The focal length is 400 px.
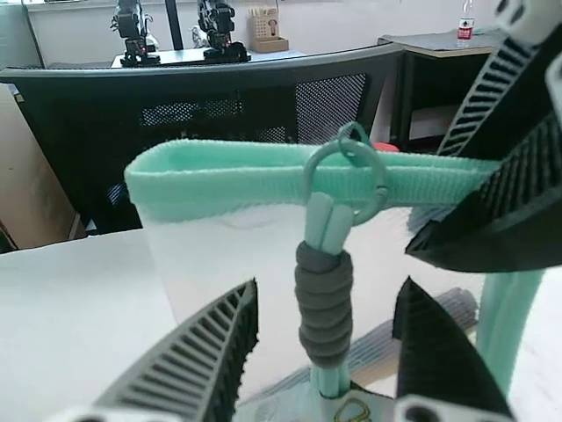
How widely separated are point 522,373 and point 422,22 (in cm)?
222.5

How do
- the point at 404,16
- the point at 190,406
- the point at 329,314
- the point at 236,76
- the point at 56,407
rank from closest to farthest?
the point at 190,406 → the point at 329,314 → the point at 56,407 → the point at 236,76 → the point at 404,16

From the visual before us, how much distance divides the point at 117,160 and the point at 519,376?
0.569m

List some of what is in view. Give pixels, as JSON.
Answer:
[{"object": "pouch", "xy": [219, 167]}]

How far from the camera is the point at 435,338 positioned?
9.9 cm

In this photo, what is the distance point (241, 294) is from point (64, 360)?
234 millimetres

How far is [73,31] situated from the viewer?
5.883 ft

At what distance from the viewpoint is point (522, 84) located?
0.112 m

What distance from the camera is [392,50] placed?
1.891 feet

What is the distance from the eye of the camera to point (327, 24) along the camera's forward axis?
2.063 m

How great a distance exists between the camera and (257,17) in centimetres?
189.1

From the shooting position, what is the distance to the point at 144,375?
0.086m

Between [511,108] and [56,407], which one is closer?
[511,108]

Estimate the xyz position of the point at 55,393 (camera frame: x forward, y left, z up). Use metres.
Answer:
(0.269, 0.146, -0.125)

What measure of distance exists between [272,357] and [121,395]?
0.729 feet

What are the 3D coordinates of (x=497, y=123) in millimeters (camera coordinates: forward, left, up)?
(119, -67, 25)

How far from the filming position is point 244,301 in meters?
0.117

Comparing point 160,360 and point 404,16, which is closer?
point 160,360
